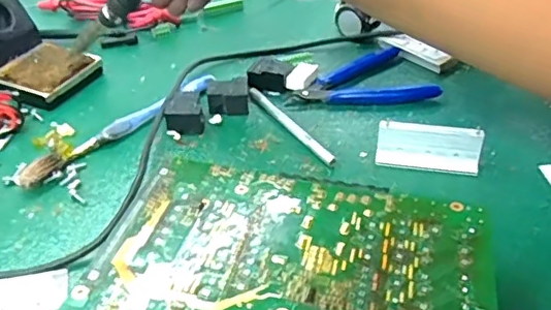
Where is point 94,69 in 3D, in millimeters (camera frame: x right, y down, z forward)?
(-159, -75, 511)

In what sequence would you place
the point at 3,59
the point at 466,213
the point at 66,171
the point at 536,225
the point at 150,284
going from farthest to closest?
the point at 3,59, the point at 66,171, the point at 536,225, the point at 466,213, the point at 150,284

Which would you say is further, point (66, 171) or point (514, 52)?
point (66, 171)

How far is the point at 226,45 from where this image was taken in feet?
1.861

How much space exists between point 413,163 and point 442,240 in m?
0.111

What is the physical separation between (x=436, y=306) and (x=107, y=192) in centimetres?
23.1

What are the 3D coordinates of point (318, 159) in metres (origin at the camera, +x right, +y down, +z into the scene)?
(0.031, 0.003, 0.417)

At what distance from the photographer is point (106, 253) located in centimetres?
29.4

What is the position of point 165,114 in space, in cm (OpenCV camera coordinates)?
(-8.4, -3.1, 44.3)

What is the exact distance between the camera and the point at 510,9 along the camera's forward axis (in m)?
0.356

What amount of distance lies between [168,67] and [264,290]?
31.1 centimetres

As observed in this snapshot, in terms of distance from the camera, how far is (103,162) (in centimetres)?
42.2

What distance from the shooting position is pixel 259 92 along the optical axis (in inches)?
18.79

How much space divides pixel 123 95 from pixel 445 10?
0.278m

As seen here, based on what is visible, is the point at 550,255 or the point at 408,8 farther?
the point at 408,8

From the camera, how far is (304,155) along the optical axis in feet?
1.387

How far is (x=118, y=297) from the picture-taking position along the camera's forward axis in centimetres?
27.2

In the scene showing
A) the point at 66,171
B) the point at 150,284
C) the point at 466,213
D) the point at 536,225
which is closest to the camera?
the point at 150,284

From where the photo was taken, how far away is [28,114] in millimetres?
470

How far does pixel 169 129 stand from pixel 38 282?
15.5cm

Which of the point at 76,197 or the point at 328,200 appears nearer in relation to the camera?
the point at 328,200

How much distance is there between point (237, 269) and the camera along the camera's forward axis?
28.9 centimetres

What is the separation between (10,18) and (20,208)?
20.6 centimetres
